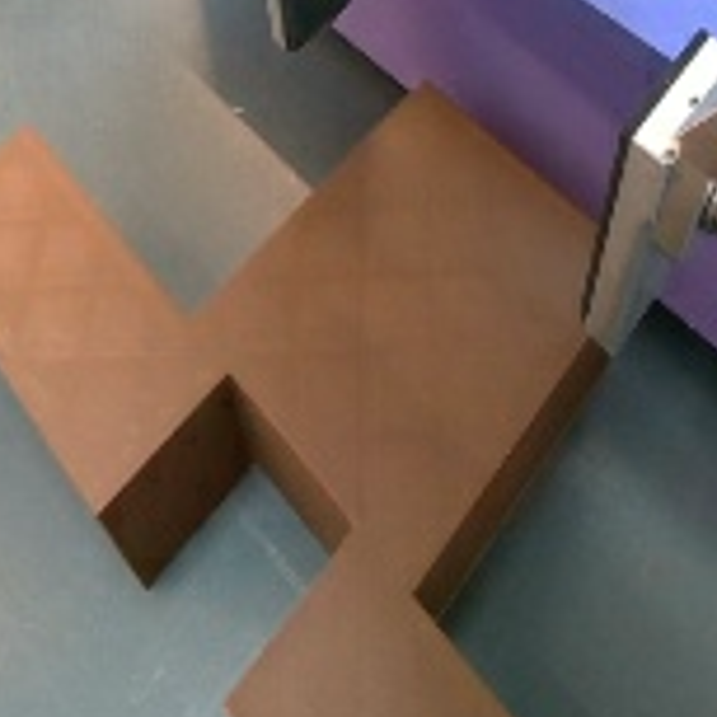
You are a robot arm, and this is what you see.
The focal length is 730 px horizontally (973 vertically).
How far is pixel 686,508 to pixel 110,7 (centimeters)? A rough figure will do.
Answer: 20cm
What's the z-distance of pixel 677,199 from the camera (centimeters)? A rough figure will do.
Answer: 11cm
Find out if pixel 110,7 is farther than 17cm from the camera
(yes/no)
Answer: yes
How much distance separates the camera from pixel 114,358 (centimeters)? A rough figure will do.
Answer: 14cm
